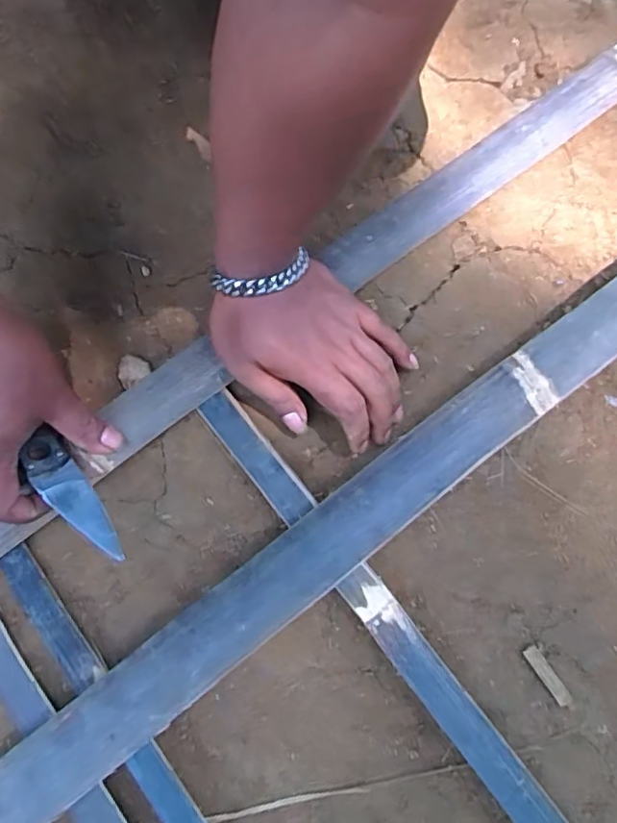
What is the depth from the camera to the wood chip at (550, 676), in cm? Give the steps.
Edge pixels: (528, 646), (571, 707)
Physical span parallel to the image plane ≈ 5.2 cm
Apparent span = √((571 - 528)² + (707 - 646)²) = 75 px
Focal length ≈ 590 px
Depth = focal length × physical span / apparent span = 590 × 5.2 / 75 = 40.9 cm
